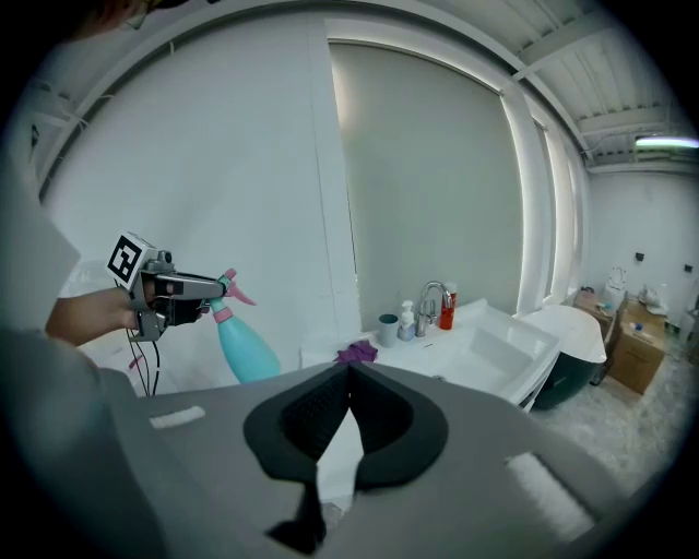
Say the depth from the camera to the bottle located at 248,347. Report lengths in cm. 23.9 centimetres.
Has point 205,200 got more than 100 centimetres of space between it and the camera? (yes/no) No.
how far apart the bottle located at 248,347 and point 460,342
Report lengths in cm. 81.8 centimetres.
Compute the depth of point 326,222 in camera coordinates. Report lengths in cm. 55.8 centimetres.
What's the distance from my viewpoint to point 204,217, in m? 0.472 metres.
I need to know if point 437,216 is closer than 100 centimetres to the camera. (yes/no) Yes.
